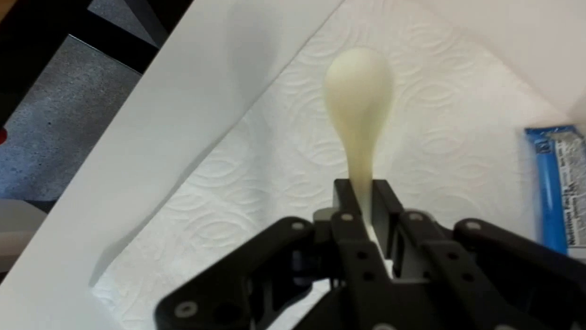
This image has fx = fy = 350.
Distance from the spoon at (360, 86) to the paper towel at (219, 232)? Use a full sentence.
distance from the paper towel at (219, 232) to the spoon at (360, 86) is roughly 12.2 cm
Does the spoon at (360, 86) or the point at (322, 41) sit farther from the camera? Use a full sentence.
Of the pair the spoon at (360, 86) and the point at (322, 41), the one farther out is the point at (322, 41).
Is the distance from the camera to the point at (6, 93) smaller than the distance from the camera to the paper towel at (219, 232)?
No.
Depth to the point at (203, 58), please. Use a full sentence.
In camera coordinates, the point at (203, 58) has a depth of 23.3 cm.
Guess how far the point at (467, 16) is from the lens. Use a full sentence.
The range from the camera to the point at (467, 16) is 24.1 cm.
